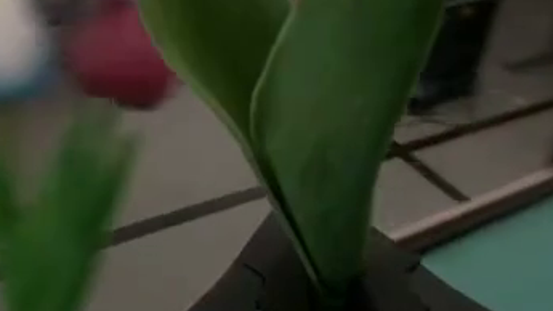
In this image, the depth of the point at (460,161) is roughly 87.9 inches.
The vector from the point at (390,77) to the point at (436,85) has a length of 102.9 inches.
The direct distance between the point at (387,306) and the point at (457,262) works out to 19.7 inches.
Of the point at (390,77) and the point at (436,85), the one in front from the camera's view is the point at (390,77).
Judging by eye, the point at (231,306) is 2.5 inches from the camera.
The point at (231,306) and the point at (161,202) sit about 74.2 inches from each other.
